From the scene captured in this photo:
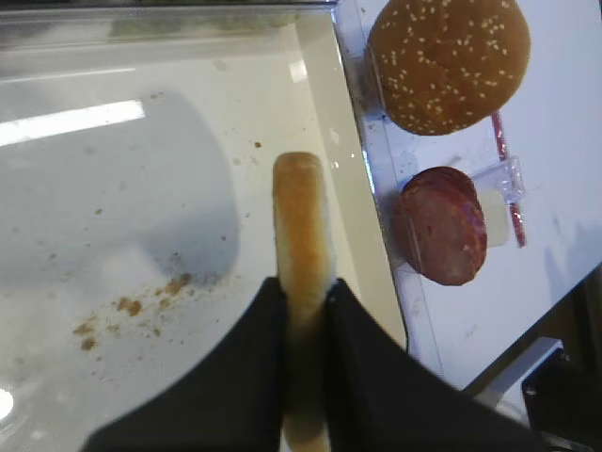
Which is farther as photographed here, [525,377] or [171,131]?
[525,377]

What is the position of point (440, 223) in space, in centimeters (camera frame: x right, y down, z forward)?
(8.3, 1.2, 27.6)

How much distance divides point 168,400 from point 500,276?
15.64 inches

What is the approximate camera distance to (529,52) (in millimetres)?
240

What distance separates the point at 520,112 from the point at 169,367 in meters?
0.38

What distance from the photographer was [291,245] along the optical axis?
0.11 metres

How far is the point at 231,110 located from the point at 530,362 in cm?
41.8

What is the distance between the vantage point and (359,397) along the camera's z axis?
0.215 ft

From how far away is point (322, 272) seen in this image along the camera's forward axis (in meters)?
0.11

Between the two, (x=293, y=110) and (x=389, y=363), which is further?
(x=293, y=110)

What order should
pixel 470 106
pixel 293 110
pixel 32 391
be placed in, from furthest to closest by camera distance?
1. pixel 293 110
2. pixel 470 106
3. pixel 32 391

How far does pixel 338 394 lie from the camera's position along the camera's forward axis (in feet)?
0.28

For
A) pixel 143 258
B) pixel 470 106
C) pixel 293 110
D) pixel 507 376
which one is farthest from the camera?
pixel 507 376

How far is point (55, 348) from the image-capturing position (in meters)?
0.20

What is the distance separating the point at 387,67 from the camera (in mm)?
267

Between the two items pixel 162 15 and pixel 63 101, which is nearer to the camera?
pixel 63 101

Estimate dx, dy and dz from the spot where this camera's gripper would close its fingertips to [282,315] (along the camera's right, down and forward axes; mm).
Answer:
(-5, -5, -24)

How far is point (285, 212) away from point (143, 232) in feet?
0.44

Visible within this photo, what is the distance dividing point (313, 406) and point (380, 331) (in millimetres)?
33

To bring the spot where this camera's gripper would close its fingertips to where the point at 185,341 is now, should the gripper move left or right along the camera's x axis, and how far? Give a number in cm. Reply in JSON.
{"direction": "left", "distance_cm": 6.0}

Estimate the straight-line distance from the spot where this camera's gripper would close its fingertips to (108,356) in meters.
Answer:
0.13

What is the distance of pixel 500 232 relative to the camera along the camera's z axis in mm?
312

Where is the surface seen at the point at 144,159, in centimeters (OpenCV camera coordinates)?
(-7.7, -2.2, 22.6)

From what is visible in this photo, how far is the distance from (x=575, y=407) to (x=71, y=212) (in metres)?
0.47

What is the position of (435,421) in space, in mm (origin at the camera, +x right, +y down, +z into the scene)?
(17, 27, 58)

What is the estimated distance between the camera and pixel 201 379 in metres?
0.07

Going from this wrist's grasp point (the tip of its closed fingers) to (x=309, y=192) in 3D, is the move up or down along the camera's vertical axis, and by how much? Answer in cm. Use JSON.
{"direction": "up", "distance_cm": 3.1}
